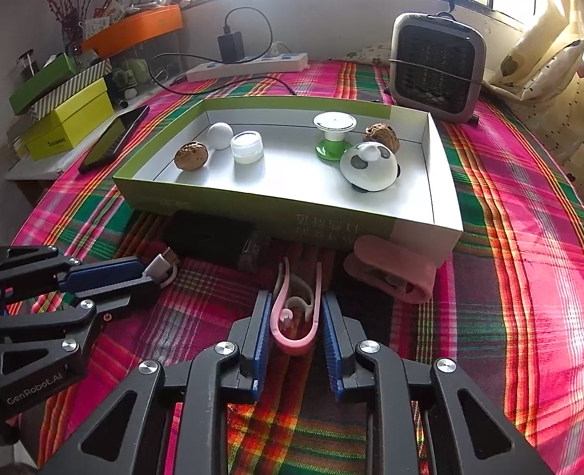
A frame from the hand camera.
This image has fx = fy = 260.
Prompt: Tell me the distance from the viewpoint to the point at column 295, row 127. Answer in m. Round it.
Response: 0.24 m.

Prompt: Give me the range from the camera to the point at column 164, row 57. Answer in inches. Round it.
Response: 19 in.

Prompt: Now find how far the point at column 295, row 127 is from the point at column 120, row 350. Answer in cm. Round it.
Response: 24 cm.

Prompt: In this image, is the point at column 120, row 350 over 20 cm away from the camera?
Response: No.

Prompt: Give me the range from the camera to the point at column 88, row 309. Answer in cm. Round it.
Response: 9 cm.

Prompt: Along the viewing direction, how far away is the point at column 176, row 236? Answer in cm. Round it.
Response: 14 cm.

